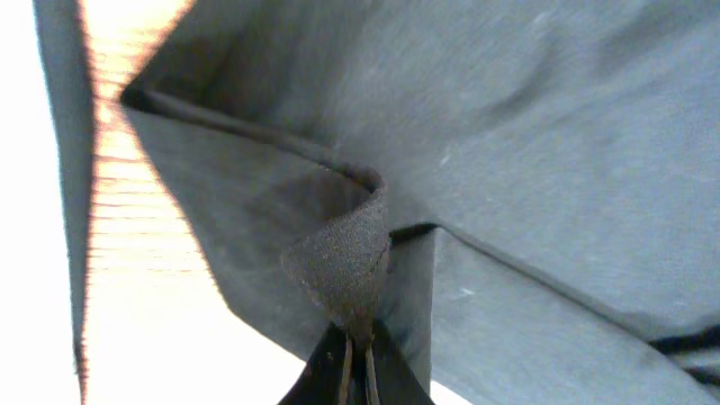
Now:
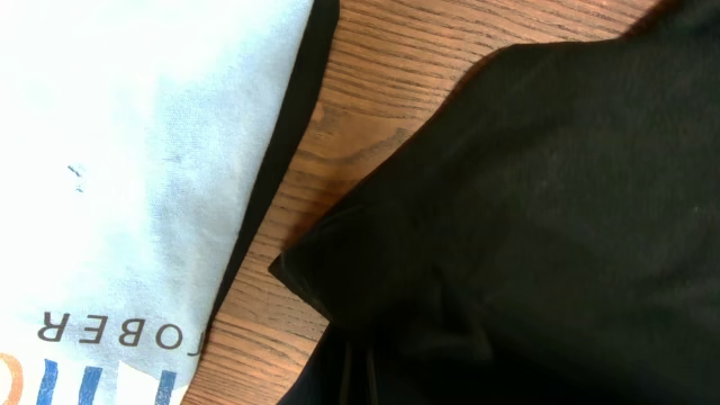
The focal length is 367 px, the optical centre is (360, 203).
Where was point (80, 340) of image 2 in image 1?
out of view
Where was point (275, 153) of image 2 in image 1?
[70, 167]
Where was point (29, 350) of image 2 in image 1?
out of view
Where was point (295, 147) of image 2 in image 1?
[93, 155]
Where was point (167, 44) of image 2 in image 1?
out of view
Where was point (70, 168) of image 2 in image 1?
out of view
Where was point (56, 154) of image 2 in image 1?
out of view
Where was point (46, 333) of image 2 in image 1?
out of view
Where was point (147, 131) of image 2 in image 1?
out of view
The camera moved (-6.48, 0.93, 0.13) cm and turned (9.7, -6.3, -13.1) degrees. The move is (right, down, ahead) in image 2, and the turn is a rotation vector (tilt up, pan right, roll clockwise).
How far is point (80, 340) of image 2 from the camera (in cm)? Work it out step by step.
Same point in image 1: out of view, so can't triangulate
Depth ≈ 18.0 cm
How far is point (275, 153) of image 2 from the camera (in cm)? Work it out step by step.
Same point in image 1: (70, 167)
Lens distortion: small
Without the rotation = (70, 167) rotated by (-9.7, 6.3, 13.1) degrees = (141, 174)
Disparity in x = 141 − 275 = -134 px
Pixels from centre = 141 − 360 = -219 px
Depth = (focal length × move right − pixels from centre × move ahead) ÷ disparity = (367 × (-6.48) − (-219) × 0.13) ÷ (-134) = (-2378.16 − (-28.47)) ÷ (-134) = -2349.69 ÷ (-134) = 17.5 cm
